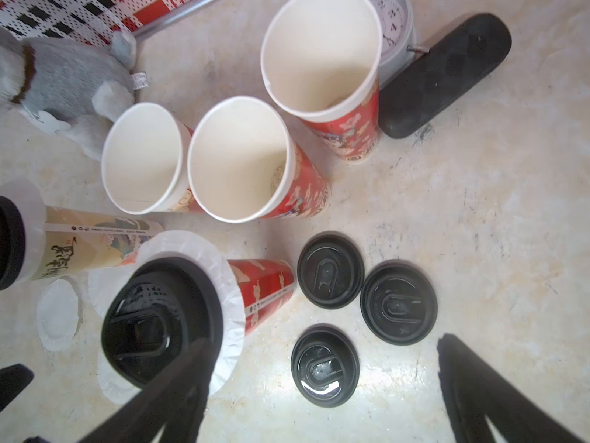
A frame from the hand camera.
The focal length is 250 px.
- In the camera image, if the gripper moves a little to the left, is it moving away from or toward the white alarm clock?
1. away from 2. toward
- 1
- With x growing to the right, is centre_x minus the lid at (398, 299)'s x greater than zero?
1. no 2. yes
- 1
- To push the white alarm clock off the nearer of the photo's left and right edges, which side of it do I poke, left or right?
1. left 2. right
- 1
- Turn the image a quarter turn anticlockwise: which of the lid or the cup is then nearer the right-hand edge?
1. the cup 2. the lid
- 2
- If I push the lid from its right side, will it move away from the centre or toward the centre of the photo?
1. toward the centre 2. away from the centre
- 1
